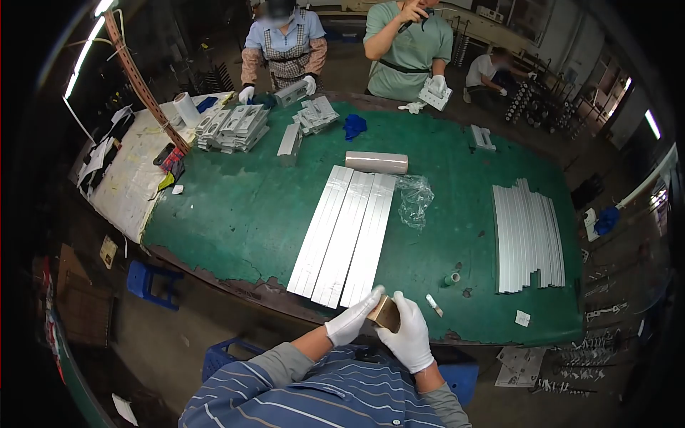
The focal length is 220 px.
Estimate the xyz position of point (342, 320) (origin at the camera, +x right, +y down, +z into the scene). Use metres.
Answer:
(-0.020, 0.196, 0.385)

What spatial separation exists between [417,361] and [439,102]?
3.311 ft

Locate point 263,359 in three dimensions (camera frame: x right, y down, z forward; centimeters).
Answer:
(-16.6, 26.2, 31.7)

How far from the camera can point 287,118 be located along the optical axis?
976mm

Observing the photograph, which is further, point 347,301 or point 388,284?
point 388,284

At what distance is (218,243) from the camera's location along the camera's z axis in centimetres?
72.7

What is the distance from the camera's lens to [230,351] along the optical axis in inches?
36.62

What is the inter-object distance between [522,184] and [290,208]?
3.536ft

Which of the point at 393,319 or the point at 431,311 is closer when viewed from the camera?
the point at 393,319

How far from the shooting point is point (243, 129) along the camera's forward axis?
822 mm

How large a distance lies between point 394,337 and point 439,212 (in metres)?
0.567

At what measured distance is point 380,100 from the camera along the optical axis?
3.422 feet

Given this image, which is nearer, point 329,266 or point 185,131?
point 329,266

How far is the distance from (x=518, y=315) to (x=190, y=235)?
1.354 m

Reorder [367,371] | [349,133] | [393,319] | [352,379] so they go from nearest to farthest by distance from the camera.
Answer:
[352,379]
[367,371]
[393,319]
[349,133]

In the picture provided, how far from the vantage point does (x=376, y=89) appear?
101.0cm

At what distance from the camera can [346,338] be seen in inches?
15.22

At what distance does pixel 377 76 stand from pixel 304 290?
102.9 cm

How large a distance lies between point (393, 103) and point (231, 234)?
3.274 feet

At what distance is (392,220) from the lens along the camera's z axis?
0.796 meters

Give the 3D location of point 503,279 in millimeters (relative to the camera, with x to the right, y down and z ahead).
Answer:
(574, 237, 668)

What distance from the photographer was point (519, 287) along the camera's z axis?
0.639 metres

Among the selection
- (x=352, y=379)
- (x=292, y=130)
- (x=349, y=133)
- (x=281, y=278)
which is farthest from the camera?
(x=349, y=133)
